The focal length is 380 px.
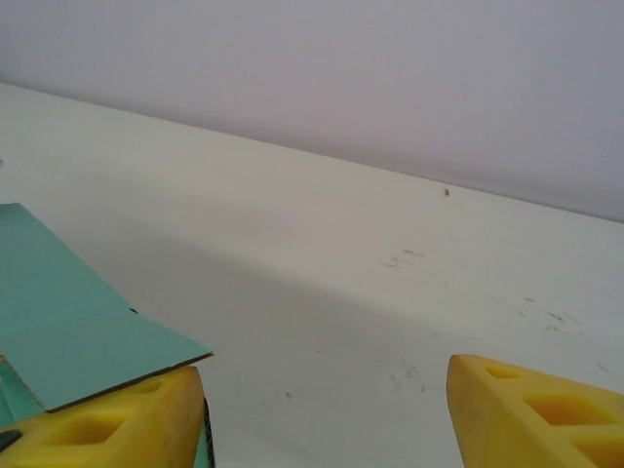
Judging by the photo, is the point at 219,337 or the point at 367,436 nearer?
the point at 367,436

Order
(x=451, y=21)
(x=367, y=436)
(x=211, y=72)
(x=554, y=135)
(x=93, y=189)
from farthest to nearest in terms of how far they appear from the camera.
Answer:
(x=211, y=72) → (x=93, y=189) → (x=554, y=135) → (x=451, y=21) → (x=367, y=436)

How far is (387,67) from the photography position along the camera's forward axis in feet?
1.376

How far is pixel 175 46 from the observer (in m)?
0.484

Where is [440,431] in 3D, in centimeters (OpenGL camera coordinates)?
(9.3, -14.5, -27.7)

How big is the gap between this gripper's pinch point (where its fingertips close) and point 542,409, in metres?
0.048

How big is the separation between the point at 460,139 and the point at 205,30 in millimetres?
334

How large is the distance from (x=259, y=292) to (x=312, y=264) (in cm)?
6.1

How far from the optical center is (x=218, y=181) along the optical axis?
475mm

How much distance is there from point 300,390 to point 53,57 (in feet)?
2.001

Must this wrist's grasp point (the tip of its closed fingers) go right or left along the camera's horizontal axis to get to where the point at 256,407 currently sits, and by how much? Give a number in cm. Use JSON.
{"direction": "left", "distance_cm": 4.4}

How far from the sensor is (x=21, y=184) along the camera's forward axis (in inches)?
17.85

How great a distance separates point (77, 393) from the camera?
0.246ft

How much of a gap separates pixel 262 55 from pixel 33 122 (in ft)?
1.208

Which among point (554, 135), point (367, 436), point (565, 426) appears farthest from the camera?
point (554, 135)

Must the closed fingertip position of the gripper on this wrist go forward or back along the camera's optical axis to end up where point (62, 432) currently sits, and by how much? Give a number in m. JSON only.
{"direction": "back", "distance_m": 0.027}

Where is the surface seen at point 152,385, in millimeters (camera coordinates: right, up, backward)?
(-35, -33, -82)

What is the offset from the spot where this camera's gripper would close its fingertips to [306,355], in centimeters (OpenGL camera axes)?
(-0.7, -6.6, -22.2)

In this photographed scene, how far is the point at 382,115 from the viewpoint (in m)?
0.460

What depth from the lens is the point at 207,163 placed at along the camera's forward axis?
1.651 ft

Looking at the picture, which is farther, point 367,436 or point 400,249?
point 400,249

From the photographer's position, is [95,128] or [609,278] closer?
[609,278]

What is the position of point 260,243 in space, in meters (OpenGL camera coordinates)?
(-0.056, -0.010, -0.404)

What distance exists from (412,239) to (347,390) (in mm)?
187

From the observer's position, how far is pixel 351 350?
0.321 metres

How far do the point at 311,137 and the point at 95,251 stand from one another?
0.968 feet

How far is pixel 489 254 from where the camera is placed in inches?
15.98
